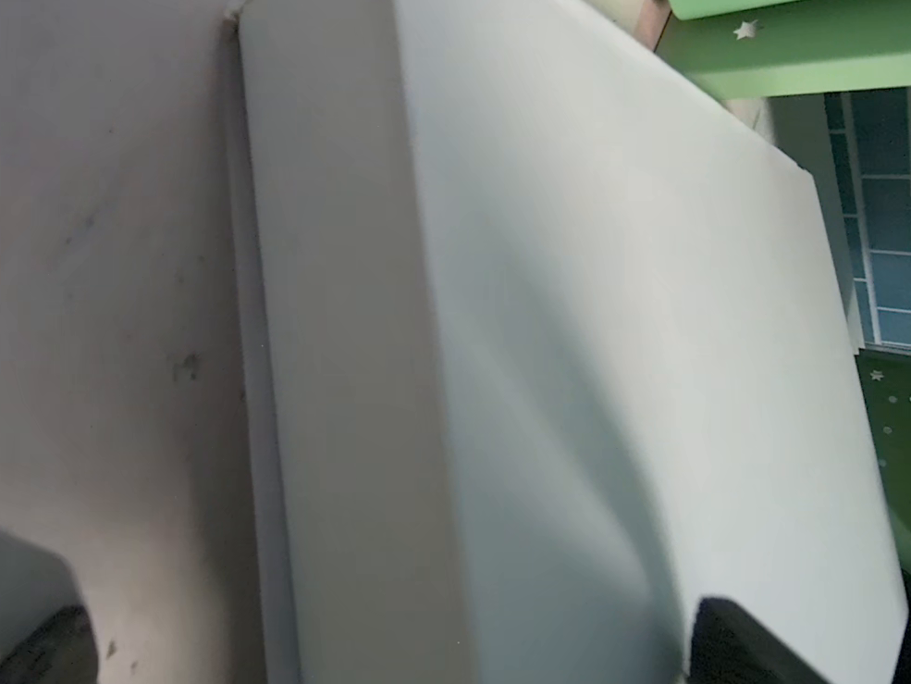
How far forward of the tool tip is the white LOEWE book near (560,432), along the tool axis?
7 mm.
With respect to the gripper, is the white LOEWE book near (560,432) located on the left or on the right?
Right.
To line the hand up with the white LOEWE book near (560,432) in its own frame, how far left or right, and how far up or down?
25 mm to the right and 29 mm up.
